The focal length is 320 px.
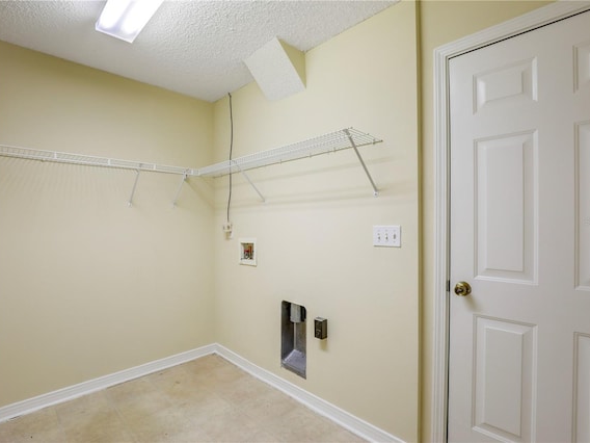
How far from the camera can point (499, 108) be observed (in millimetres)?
1423

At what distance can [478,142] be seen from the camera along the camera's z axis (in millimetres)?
1475

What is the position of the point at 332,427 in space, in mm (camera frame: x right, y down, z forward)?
(225, 1230, 1927)

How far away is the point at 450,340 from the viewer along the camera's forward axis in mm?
1566

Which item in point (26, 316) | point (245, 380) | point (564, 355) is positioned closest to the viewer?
point (564, 355)

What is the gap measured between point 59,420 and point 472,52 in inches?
121

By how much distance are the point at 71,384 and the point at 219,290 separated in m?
1.25

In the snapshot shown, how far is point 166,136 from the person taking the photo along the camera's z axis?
2750 mm

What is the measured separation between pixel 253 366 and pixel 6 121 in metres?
2.41

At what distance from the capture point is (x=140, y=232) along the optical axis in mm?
2589

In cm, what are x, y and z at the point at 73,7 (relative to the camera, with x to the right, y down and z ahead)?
(-119, -115, 172)

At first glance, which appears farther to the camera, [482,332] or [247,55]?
[247,55]

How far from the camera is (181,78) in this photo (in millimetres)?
2537

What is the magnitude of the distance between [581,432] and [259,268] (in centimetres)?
196

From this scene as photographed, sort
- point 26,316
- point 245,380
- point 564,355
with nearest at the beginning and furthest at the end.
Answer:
1. point 564,355
2. point 26,316
3. point 245,380

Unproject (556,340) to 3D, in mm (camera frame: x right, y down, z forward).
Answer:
(1036, 472, 1296)

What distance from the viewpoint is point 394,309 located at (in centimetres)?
174

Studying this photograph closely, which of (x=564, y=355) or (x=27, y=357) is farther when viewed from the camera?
(x=27, y=357)

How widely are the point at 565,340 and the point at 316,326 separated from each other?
1.23 m

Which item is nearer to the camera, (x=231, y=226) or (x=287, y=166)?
(x=287, y=166)

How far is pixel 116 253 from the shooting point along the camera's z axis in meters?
2.47

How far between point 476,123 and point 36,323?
285cm

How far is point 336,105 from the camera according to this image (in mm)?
1996
